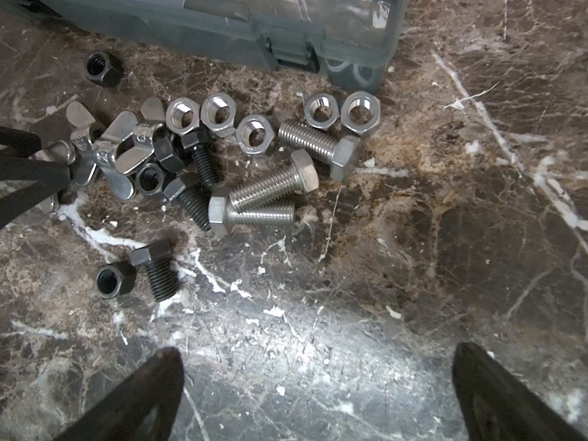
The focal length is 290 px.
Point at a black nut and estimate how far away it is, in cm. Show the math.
Position in the image: (105, 71)
Endpoints: (99, 84), (109, 53)
Apparent size = sqrt((109 - 99)**2 + (84 - 53)**2) = 33 px
True size ~ 2.2 cm
Depth = focal length * true size / apparent size = 290 * 2.2 / 33 = 19.3 cm
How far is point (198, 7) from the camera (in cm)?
20.5
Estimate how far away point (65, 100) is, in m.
0.22
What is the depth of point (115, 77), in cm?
20.7
